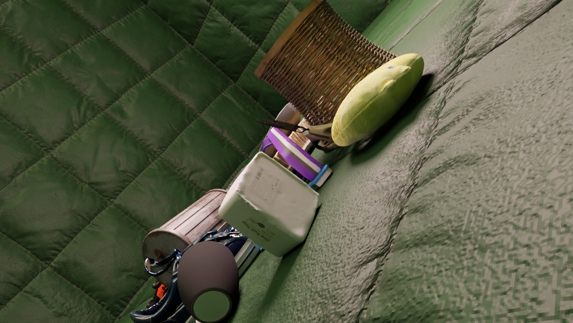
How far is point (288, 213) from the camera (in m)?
0.62
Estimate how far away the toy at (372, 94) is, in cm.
56.8
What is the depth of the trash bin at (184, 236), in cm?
82.7
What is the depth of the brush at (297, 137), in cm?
97.8
